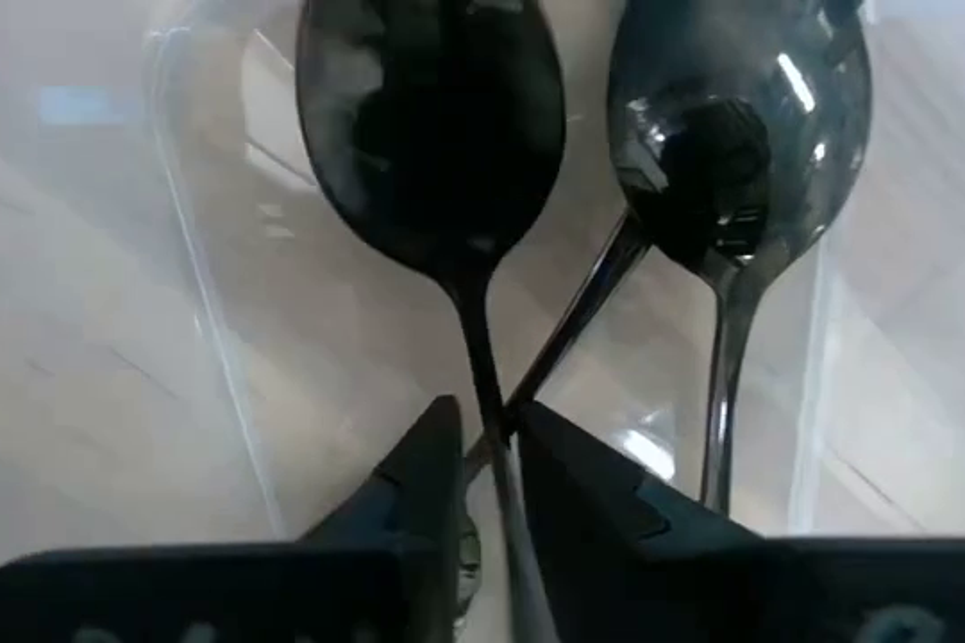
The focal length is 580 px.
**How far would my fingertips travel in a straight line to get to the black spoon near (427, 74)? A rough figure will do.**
I'd put it at 0.06m.

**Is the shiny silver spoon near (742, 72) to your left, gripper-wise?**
No

